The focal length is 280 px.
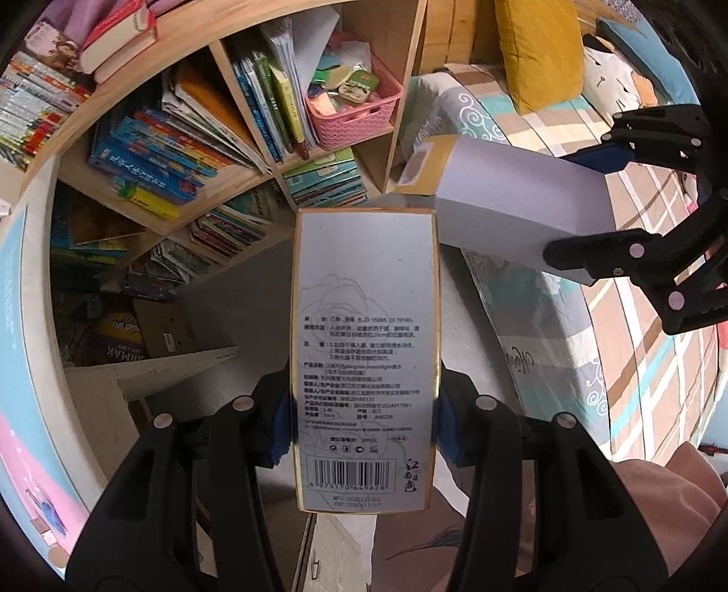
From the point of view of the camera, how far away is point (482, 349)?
880 mm

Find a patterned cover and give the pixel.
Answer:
(614, 319)

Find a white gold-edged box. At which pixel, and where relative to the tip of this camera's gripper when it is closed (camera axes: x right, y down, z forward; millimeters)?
[366, 328], offset (1, -21, -46)

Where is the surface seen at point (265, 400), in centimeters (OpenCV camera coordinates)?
(-3.1, 3.6, 7.9)

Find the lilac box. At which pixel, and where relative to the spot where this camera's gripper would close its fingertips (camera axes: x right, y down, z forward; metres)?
(505, 214), offset (0.062, -0.066, -0.020)

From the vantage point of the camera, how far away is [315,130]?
485 mm

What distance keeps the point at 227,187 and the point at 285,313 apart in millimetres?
457

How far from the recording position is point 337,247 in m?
0.089

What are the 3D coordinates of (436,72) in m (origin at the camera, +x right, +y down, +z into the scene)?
(0.184, -0.550, 0.558)

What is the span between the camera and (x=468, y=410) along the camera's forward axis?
0.243 ft

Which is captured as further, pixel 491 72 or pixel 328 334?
pixel 491 72

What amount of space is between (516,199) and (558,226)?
0.077 ft

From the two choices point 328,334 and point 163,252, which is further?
point 163,252

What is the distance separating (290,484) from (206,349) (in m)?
0.552

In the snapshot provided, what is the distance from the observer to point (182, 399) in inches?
30.90

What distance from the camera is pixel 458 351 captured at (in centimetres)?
87.8

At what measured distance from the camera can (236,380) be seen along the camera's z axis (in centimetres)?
82.0

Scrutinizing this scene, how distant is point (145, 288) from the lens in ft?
2.172

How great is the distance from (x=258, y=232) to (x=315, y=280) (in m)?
0.851

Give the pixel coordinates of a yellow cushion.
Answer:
(537, 50)

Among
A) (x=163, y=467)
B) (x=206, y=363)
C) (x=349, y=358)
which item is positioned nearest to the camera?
(x=163, y=467)
